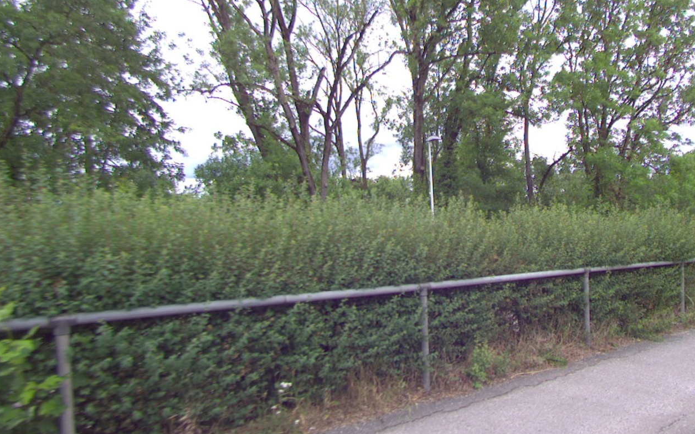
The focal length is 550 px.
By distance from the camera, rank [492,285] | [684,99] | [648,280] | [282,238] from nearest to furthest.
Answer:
1. [282,238]
2. [492,285]
3. [648,280]
4. [684,99]

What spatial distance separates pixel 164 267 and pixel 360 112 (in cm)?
3222

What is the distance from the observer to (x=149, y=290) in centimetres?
335

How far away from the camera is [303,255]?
430cm

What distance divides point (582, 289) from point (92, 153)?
20054 mm

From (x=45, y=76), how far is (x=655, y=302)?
16.9 metres

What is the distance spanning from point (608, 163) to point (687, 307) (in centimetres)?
1852

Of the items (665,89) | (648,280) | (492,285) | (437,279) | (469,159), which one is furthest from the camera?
(469,159)

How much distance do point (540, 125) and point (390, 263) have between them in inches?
760

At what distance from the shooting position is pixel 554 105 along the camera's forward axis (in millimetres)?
22205

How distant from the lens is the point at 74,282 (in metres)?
3.18

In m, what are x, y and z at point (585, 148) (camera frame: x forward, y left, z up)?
(28.46, -12.81, 3.60)

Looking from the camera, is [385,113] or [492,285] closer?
[492,285]

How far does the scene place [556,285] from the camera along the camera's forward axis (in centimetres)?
566

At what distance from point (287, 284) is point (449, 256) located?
1630 mm

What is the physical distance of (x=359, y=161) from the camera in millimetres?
35983

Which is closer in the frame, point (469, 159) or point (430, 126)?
point (430, 126)

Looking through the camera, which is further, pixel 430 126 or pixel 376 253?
pixel 430 126

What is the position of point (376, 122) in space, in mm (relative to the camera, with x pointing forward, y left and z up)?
(36137, -1951, 5959)

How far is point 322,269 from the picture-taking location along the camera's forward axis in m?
4.12

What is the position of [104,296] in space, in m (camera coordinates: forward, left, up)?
(3.23, 1.34, -0.43)

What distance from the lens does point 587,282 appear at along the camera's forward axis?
5922 mm

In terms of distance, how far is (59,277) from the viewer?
3225 millimetres
